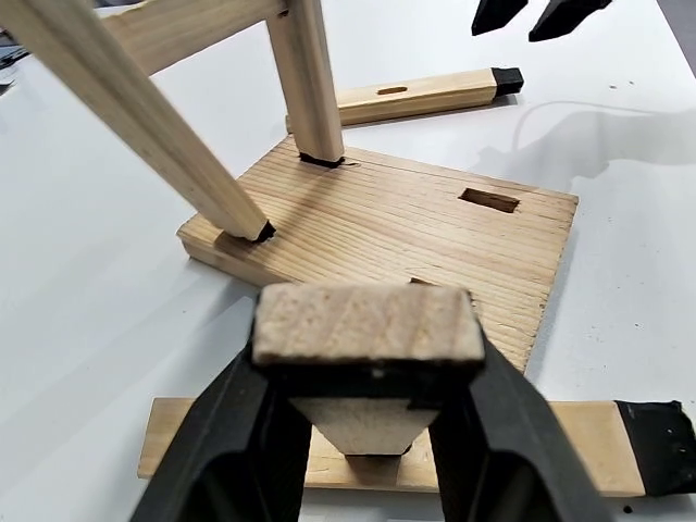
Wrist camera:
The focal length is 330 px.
<question>Along the viewing direction, how far away is point x=493, y=213?
1. 4.9 centimeters 2. 20.7 centimeters 3. 10.0 centimeters 4. 42.6 centimeters</question>
<answer>2</answer>
<question>The short crossbar at x=368, y=326 and point x=585, y=410: which one is nearer to the camera?
1. the short crossbar at x=368, y=326 2. point x=585, y=410</question>
<answer>1</answer>
<question>Compute the depth of point x=670, y=226 in camera coordinates.
1. 7.3 centimeters 2. 15.4 centimeters 3. 22.3 centimeters 4. 10.6 centimeters</question>
<answer>3</answer>
<question>Compare the depth of point x=434, y=169 and point x=303, y=296. Which is farther?
1. point x=303, y=296 2. point x=434, y=169</question>
<answer>2</answer>
<question>Is point x=245, y=356 at less than 10 centimeters from the camera?
1. Yes 2. No</question>
<answer>1</answer>
<question>Is the gap between the camera and point x=658, y=273 smaller than 10 centimeters?
1. Yes 2. No</question>
<answer>2</answer>
